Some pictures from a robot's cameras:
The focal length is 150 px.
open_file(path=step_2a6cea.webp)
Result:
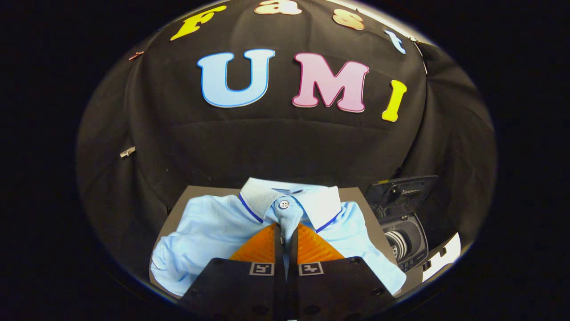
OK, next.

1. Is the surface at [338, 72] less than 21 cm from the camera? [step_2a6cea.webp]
Nope
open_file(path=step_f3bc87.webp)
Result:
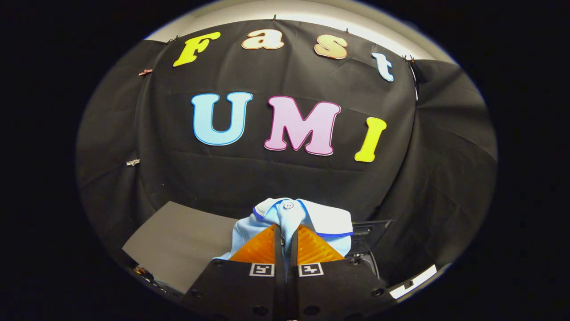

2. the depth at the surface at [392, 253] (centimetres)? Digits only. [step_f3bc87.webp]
67.5
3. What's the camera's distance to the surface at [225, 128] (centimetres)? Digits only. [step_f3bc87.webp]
65.3
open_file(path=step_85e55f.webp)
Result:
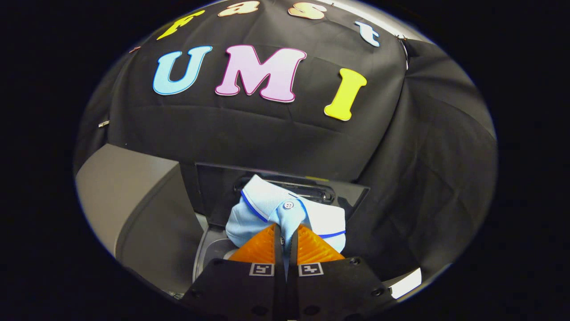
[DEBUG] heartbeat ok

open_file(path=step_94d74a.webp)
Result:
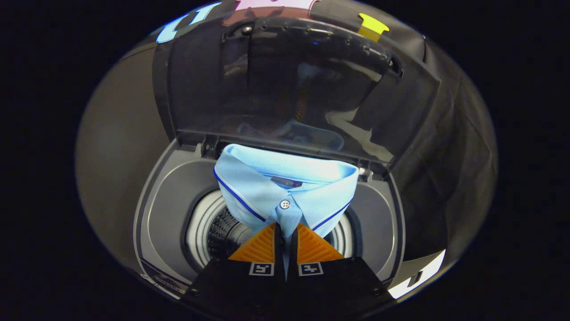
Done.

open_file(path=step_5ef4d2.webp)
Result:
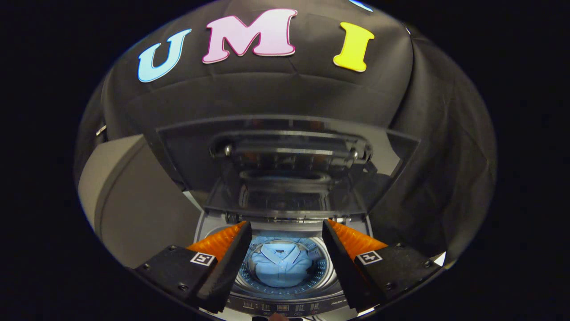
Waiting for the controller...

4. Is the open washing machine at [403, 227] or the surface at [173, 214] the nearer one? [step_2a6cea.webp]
surface at [173, 214]
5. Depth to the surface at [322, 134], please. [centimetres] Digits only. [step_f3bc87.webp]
70.7
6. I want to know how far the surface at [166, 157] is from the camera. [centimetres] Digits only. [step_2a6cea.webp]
60.5
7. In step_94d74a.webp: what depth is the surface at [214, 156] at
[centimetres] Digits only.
18.3
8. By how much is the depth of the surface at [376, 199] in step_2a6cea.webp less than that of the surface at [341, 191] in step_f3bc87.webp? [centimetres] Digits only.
52.7
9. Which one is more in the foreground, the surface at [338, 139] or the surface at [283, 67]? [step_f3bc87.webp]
surface at [283, 67]
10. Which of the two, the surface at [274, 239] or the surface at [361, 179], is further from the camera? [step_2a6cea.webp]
surface at [361, 179]
